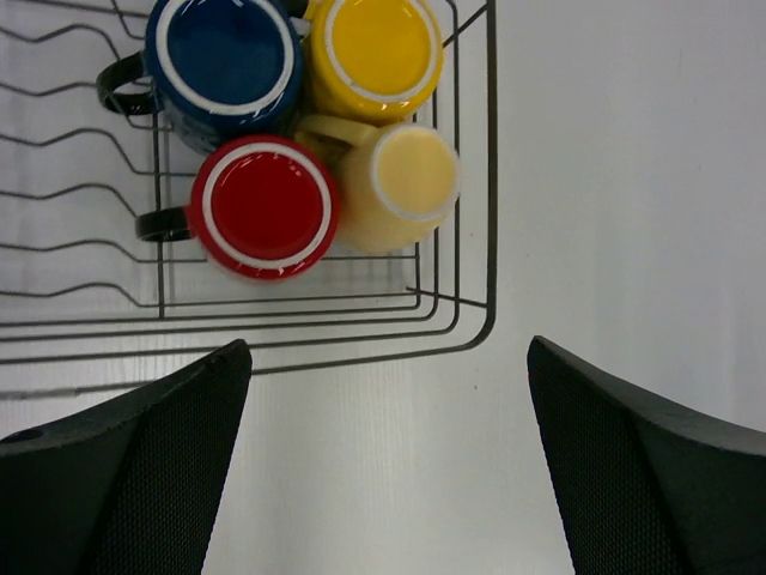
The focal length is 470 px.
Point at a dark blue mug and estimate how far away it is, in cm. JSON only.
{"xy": [222, 60], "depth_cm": 25.0}
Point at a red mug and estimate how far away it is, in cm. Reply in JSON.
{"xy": [261, 210], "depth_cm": 25.7}
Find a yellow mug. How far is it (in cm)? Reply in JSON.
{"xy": [397, 179], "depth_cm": 26.3}
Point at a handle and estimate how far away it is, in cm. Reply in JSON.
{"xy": [165, 224], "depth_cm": 25.8}
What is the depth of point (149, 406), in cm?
9.2
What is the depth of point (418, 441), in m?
0.407
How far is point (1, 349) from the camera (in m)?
0.311
